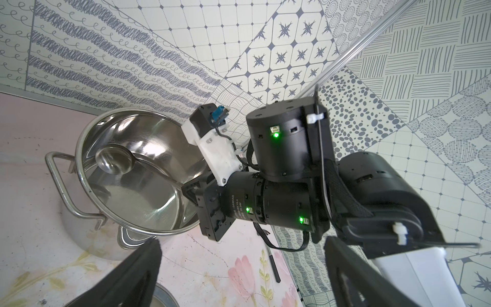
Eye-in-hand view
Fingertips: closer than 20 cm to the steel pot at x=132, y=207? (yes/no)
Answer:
no
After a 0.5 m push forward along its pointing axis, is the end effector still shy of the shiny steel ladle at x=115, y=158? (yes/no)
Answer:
no
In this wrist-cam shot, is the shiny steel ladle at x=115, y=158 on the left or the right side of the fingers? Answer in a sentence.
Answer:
The lateral correction needed for the shiny steel ladle at x=115, y=158 is to the left.
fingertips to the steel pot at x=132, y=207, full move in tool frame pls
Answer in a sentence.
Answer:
The hand-frame displacement from the fingertips to the steel pot at x=132, y=207 is 26.5 cm left, 21.5 cm down and 24.9 cm forward.
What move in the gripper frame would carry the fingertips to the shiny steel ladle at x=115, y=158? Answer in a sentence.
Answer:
Measured from the fingertips in the end effector's frame, the shiny steel ladle at x=115, y=158 lies 27.4 cm left, 9.5 cm down and 26.2 cm forward.
